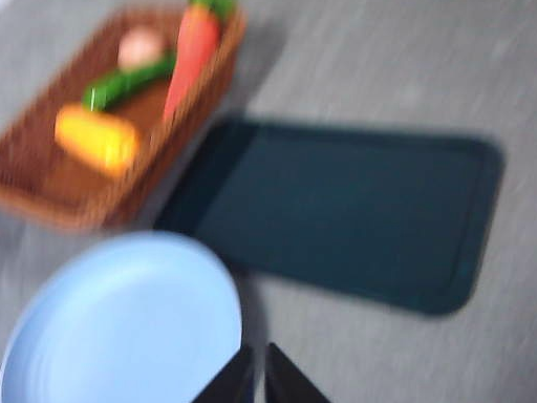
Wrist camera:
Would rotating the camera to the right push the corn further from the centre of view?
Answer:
yes
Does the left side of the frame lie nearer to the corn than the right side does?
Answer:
yes
